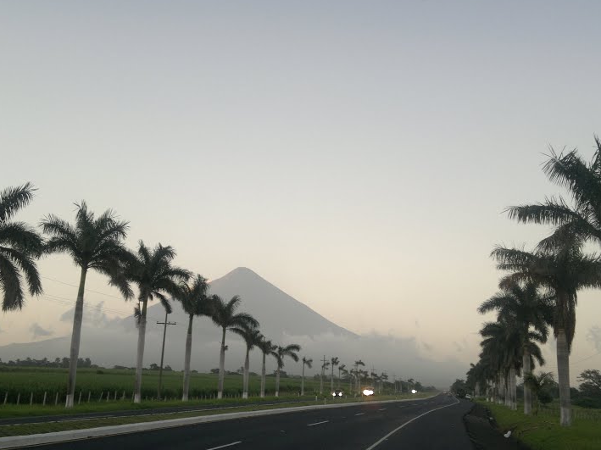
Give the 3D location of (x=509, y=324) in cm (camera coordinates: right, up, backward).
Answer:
(1728, -825, -5024)

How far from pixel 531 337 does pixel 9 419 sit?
40846 mm

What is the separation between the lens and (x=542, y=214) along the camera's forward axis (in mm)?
23199

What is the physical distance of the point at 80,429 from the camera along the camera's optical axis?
20686 millimetres

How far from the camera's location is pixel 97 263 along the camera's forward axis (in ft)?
137

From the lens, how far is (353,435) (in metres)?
24.5

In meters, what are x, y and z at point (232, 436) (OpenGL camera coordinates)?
(-2.46, -7.68, -21.98)

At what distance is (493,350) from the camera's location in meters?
69.0

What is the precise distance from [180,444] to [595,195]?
1645 centimetres

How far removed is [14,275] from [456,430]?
2466 cm

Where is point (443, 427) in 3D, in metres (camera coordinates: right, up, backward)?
(7.89, -11.17, -33.23)

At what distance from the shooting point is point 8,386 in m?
44.6

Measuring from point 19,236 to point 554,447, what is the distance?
2734 centimetres

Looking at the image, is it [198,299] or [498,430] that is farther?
[198,299]

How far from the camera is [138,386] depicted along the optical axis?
158ft

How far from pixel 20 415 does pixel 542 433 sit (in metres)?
24.9

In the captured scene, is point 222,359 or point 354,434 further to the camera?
point 222,359

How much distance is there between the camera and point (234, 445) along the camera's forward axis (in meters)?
18.7

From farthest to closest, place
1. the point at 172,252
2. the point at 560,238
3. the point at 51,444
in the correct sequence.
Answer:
the point at 172,252 > the point at 560,238 > the point at 51,444

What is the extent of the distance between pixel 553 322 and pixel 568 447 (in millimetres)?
14220

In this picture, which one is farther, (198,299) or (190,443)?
(198,299)

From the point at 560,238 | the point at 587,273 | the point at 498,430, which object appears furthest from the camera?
the point at 498,430

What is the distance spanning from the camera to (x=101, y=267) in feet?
138
